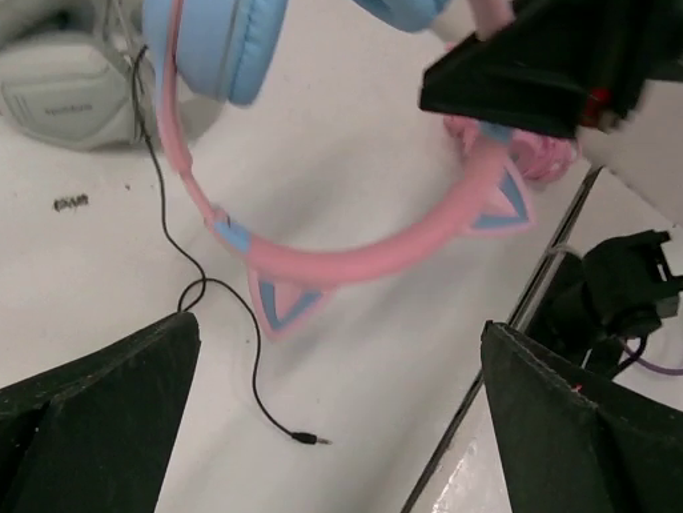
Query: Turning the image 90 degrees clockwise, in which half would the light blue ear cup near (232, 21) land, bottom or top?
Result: Top
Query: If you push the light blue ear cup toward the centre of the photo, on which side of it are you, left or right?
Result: Left
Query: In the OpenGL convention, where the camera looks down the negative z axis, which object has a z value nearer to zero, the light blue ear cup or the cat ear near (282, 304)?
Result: The light blue ear cup
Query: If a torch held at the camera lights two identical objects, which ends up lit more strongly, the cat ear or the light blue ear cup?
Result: The light blue ear cup
